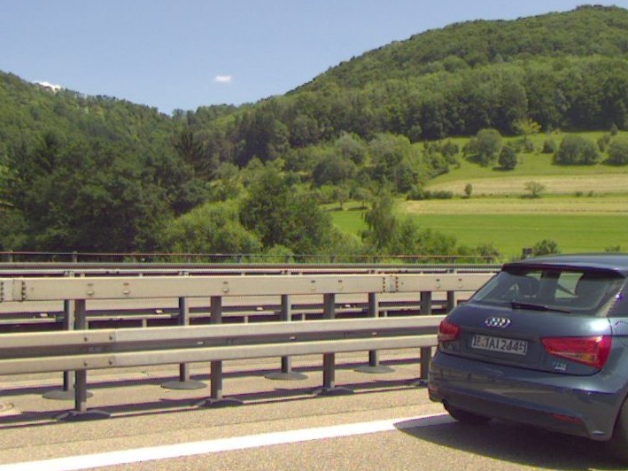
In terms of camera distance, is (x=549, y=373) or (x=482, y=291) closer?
(x=549, y=373)

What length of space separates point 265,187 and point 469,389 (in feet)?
224

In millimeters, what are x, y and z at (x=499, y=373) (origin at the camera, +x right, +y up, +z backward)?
(1204, -878, -6000)

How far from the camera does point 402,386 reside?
21.4 feet

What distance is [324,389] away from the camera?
8616 millimetres

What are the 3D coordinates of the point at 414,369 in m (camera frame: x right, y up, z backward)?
(0.71, -0.93, -6.48)

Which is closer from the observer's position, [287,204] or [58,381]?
[58,381]

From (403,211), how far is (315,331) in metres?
64.1

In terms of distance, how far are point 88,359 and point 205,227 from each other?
2510 inches

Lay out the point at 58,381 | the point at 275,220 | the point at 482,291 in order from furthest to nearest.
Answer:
the point at 275,220, the point at 58,381, the point at 482,291

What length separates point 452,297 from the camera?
20.8 ft

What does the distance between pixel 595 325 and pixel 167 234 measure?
67.0 m

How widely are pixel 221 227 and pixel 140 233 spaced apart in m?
11.0

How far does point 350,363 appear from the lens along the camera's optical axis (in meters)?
10.7

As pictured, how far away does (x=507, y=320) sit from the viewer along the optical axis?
6002 millimetres

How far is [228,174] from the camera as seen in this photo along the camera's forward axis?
79.5 metres

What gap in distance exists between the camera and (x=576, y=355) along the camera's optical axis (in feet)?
19.4

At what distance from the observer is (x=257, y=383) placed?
29.5 feet

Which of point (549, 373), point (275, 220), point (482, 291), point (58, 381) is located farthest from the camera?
point (275, 220)

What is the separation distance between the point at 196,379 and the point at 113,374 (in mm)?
963

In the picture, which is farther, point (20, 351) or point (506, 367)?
point (20, 351)

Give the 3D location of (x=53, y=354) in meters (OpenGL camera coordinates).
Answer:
(-2.05, -0.90, -6.67)

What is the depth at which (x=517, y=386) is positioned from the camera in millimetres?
5913
